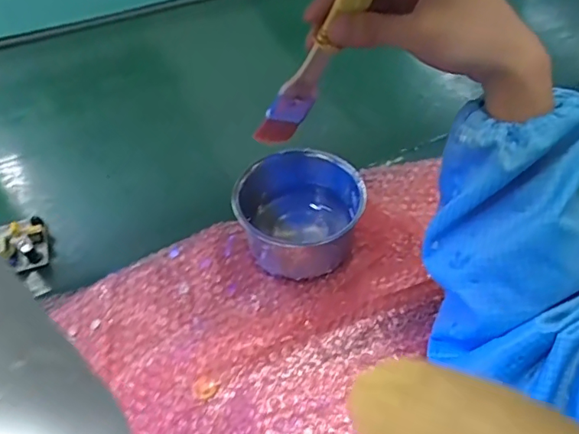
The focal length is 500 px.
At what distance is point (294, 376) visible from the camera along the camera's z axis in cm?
42.2

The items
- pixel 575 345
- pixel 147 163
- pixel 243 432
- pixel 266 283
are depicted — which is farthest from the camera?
pixel 147 163

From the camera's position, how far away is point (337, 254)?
0.46m

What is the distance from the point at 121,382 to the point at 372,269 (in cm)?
24.8

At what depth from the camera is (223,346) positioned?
17.17 inches

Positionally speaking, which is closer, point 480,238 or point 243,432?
point 480,238

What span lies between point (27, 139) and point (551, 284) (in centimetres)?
62.3

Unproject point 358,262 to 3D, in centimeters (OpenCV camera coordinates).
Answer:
(6.9, 4.6, 49.7)

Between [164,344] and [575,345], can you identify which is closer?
[575,345]

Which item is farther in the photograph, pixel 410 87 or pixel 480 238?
pixel 410 87

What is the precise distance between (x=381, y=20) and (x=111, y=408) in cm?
25.3

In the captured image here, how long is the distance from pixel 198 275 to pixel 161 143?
0.761 ft

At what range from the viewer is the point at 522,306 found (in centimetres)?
34.1

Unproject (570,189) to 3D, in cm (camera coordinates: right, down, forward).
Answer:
(18.6, -1.8, 32.3)

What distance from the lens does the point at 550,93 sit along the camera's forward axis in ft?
1.13

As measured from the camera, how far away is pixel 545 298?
33.6cm

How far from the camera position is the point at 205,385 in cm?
41.6

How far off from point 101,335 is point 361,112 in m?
0.43

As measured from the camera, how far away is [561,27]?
32.21 inches

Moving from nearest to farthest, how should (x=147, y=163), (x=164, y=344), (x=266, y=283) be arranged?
(x=164, y=344)
(x=266, y=283)
(x=147, y=163)

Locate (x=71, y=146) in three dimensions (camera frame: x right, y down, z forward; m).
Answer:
(-0.279, -0.091, 0.649)

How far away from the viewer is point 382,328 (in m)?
0.45

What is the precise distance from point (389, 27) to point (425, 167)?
0.951ft
